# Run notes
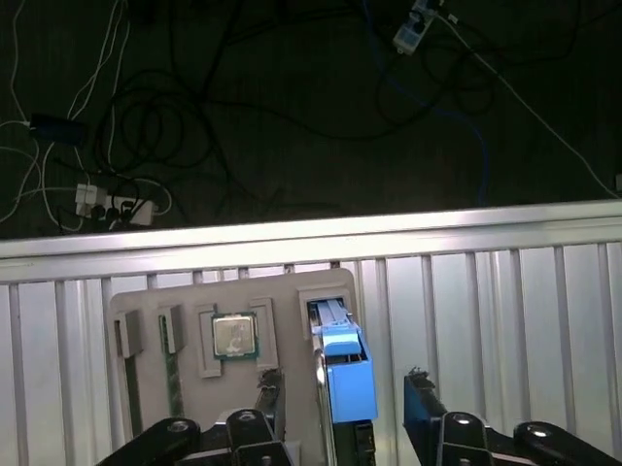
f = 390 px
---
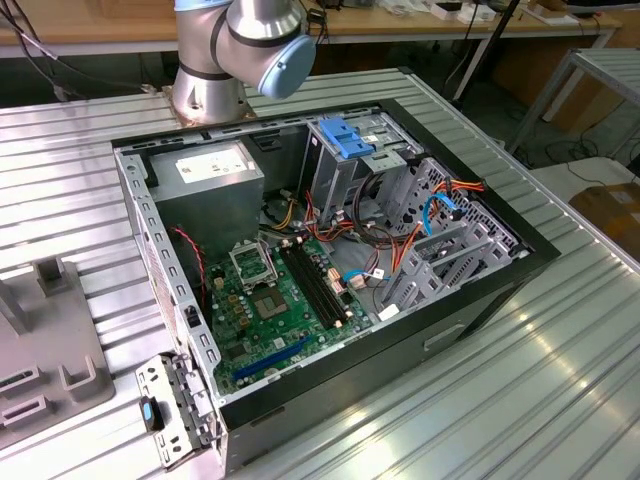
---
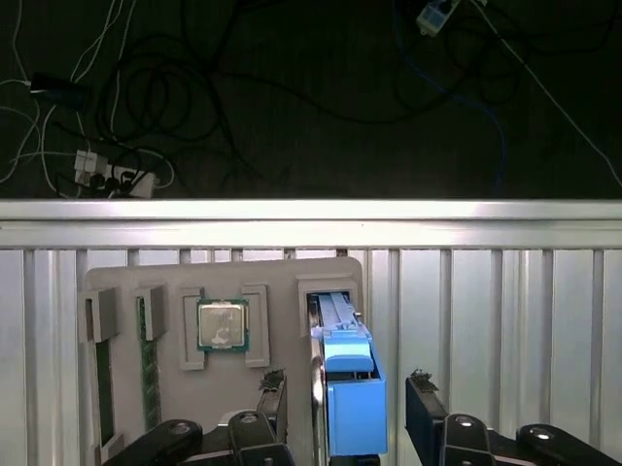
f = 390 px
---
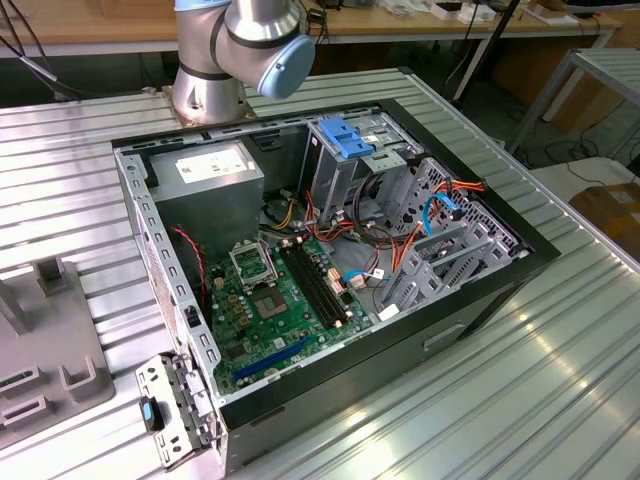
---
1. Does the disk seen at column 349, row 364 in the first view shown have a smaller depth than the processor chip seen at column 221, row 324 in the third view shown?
Yes
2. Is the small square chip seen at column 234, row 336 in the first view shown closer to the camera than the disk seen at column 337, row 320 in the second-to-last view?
No
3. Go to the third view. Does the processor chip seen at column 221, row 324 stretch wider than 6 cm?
No
